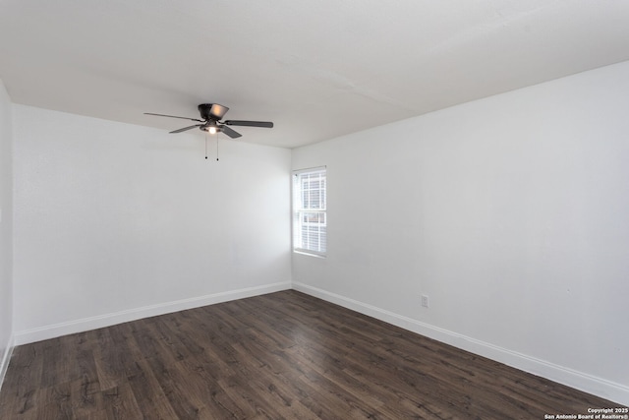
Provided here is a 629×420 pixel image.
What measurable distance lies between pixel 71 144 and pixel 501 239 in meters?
4.60

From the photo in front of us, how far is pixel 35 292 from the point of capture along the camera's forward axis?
3.19 meters

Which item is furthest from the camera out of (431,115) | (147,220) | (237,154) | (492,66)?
(237,154)

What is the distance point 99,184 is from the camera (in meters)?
3.55

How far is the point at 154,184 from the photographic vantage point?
3920mm

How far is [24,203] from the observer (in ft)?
10.3

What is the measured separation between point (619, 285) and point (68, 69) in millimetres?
4378

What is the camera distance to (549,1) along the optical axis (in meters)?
1.54

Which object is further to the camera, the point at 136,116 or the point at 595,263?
the point at 136,116

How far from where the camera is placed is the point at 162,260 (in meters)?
3.99

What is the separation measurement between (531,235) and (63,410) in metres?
3.84

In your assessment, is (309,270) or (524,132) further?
(309,270)

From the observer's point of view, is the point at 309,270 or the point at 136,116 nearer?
the point at 136,116

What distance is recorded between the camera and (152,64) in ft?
7.14

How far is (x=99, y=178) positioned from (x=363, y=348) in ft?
11.6

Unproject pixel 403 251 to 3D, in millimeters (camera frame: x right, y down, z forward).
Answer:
(1050, 487, 3541)

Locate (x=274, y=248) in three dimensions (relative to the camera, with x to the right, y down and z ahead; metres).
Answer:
(-0.67, 0.65, 5.08)

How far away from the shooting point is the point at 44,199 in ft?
10.6

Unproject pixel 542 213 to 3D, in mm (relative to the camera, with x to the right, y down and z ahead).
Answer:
(1903, 33, 2510)

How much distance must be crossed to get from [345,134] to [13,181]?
3792 millimetres

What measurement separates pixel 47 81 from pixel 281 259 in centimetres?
369

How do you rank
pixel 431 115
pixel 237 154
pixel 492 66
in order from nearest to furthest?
pixel 492 66, pixel 431 115, pixel 237 154

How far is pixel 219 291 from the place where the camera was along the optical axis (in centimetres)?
448
